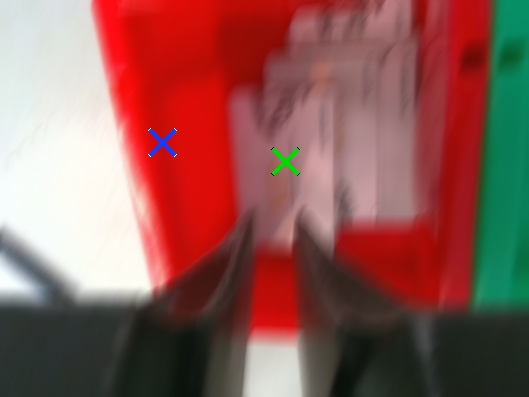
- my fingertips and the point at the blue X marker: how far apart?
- 0.052 meters
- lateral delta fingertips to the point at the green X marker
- right 0.005 meters
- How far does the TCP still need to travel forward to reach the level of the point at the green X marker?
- 0.054 meters
